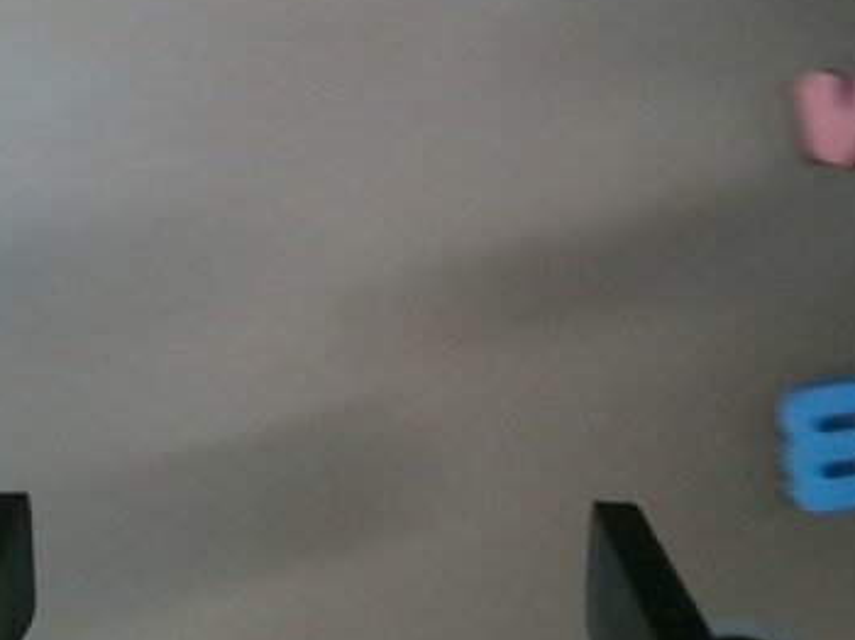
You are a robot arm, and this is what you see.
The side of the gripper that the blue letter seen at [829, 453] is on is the right.
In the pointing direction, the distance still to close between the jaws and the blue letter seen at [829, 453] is 0.100 m.
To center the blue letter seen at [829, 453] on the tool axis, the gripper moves 0.139 m right and 0.021 m down.
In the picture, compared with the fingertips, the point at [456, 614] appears lower.
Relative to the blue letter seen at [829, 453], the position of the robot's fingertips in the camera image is lower.
